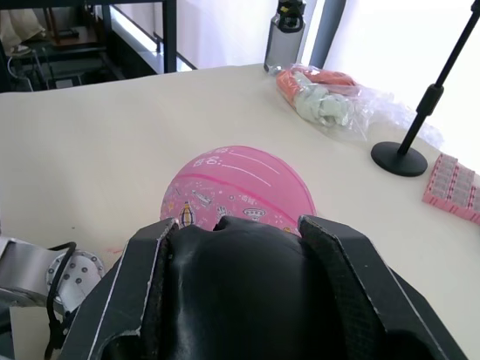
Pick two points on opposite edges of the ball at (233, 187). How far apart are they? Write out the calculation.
Physical size ≈ 14.7 cm
Edges: (169, 185), (308, 191)
Size in pixels = √((308 - 169)² + (191 - 185)²) = 139 px
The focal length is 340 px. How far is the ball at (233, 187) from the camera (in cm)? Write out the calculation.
Depth = focal length · physical size / size in pixels = 340 · 14.7 / 139 = 36.0 cm
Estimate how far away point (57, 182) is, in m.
0.55
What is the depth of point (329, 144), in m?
0.68
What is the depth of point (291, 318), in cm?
6.6
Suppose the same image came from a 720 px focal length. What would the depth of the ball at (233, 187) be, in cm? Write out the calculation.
Depth = focal length · physical size / size in pixels = 720 · 14.7 / 139 = 76.1 cm
